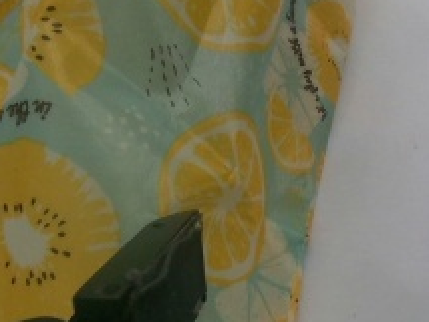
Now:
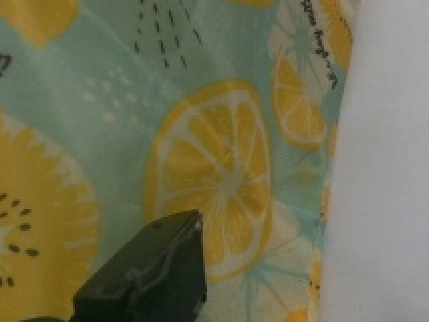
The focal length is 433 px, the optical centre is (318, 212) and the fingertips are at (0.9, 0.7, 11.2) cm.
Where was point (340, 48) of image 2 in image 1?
[329, 85]
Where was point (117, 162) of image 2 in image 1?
[132, 181]
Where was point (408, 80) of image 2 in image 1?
[393, 109]
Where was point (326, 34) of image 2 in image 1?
[315, 73]
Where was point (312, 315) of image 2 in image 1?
out of view
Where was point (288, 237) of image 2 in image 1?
[277, 253]
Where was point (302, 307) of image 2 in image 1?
[283, 317]
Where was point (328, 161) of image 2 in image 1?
[315, 185]
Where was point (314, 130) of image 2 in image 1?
[303, 156]
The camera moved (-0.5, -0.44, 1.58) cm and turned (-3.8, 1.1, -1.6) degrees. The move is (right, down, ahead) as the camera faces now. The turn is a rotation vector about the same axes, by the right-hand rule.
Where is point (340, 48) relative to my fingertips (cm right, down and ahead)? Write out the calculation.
Same point in image 1: (329, 85)
Lens distortion: small
Corrected for the turn = (329, 85) rotated by (3.8, -1.1, 1.6) degrees = (325, 53)
Parallax in x = 325 - 340 = -15 px
Pixels from centre = 325 - 318 = 7 px
Depth = (focal length * move right - pixels from centre * move ahead) / parallax = (433 * (-0.5) - 7 * 1.58) / (-15) = (-216.5 - 11.06) / (-15) = -227.56 / (-15) = 15.2 cm
Right of the camera = (x - centre x) * depth / focal length = (340 - 318) * 15.2 / 433 = 0.8 cm
Down from the camera = (y - centre y) * depth / focal length = (48 - 212) * 15.2 / 433 = -5.8 cm
Offset = (right, down, depth) - fingertips = (0.8, -5.8, 15.2) - (0.9, 0.7, 11.2) = (-0.1, -6.5, 4.0) cm
Would closing now pinch that exact spot? no
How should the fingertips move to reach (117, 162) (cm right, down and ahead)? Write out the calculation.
Same point in image 1: (132, 181)
Lens distortion: small, but the parallax is too slight for a reliable depth
Depth: about 8.6 cm
Right of the camera = (x - centre x) * depth / focal length = (117 - 318) * 8.6 / 433 = -4.0 cm
Down from the camera = (y - centre y) * depth / focal length = (162 - 212) * 8.6 / 433 = -1.0 cm
Offset = (right, down, depth) - fingertips = (-4.0, -1.0, 8.6) - (0.9, 0.7, 11.2) = (-4.9, -1.7, -2.6) cm
Would closing now pinch that exact spot? no
